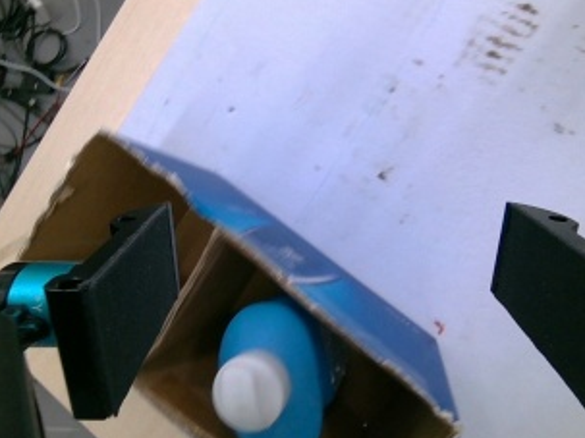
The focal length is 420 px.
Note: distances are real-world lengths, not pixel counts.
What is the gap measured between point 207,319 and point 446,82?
0.902ft

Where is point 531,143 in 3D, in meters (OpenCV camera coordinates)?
(0.195, -0.061, 0.336)

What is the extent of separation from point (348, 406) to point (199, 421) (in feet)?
0.517

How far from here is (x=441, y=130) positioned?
1.159ft

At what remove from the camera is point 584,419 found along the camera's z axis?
321mm

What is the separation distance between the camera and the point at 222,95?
40.2 centimetres

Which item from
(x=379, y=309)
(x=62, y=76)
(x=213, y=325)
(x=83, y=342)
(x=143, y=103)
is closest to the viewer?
(x=83, y=342)

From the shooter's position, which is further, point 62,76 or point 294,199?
point 62,76

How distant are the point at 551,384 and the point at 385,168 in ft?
0.717

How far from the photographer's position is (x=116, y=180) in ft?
0.914

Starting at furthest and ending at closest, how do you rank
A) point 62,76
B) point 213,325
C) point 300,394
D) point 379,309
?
1. point 62,76
2. point 213,325
3. point 379,309
4. point 300,394

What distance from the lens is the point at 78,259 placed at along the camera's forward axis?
29.7 centimetres

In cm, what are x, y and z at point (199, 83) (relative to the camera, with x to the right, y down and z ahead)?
(-9.0, -13.2, 40.9)

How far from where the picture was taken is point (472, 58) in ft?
1.147

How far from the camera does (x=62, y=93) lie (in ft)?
4.098

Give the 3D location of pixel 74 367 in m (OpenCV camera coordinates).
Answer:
(-0.037, 0.025, 0.071)

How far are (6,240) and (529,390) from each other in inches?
21.66

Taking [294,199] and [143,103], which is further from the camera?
[143,103]

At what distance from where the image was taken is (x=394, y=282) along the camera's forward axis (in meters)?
0.358

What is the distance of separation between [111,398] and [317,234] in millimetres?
306

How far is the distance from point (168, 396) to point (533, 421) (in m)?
0.285

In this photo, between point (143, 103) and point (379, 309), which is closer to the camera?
point (379, 309)

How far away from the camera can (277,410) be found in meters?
0.181
